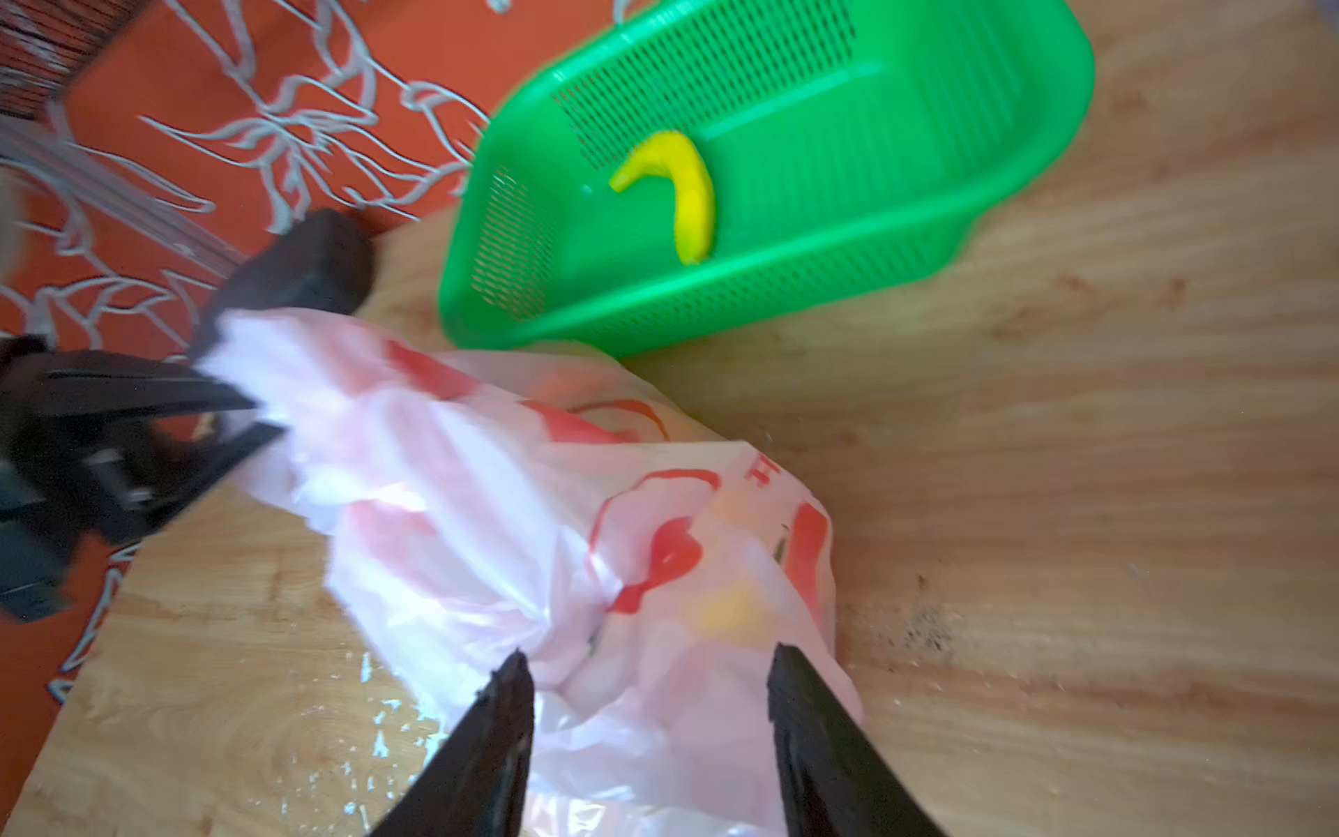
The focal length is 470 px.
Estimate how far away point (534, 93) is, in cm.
41.2
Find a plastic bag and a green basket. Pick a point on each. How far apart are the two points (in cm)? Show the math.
Plastic bag: at (537, 515), depth ≈ 13.7 cm
Green basket: at (872, 117), depth ≈ 35.9 cm
Offset in the image plane ≈ 31.1 cm
Depth offset = 35.9 − 13.7 = 22.2 cm
Distance = √(offset in the image plane² + depth offset²) = √(31.1² + 22.2²) = 38.2 cm
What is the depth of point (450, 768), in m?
0.07
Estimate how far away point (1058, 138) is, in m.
0.20
